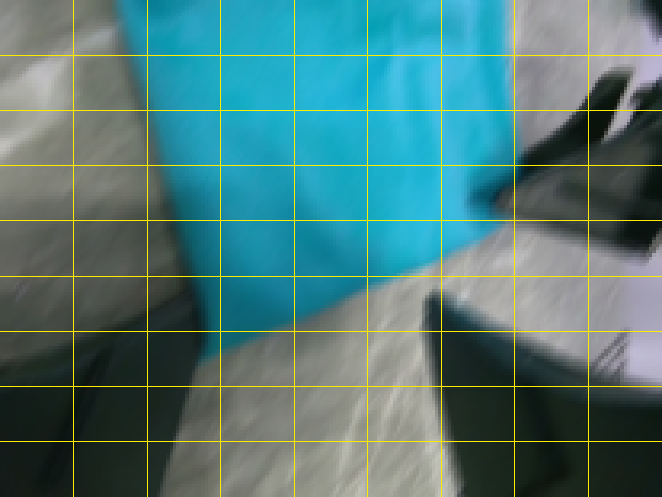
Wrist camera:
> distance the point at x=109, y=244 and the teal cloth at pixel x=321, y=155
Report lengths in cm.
8.8 cm
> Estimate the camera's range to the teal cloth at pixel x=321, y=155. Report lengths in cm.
17.1 cm
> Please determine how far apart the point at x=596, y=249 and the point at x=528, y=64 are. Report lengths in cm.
28.2 cm
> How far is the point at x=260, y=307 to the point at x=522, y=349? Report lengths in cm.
9.8 cm
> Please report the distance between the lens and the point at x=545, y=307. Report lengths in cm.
39.6 cm
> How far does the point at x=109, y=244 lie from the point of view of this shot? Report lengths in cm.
13.0 cm
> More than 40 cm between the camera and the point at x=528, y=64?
nope
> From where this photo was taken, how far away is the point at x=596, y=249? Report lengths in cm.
49.6 cm
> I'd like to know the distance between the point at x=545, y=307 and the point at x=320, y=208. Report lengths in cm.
32.0 cm
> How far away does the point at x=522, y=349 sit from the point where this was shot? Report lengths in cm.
9.1 cm
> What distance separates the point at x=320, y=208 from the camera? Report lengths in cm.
17.2 cm
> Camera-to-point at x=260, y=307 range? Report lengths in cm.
15.9 cm
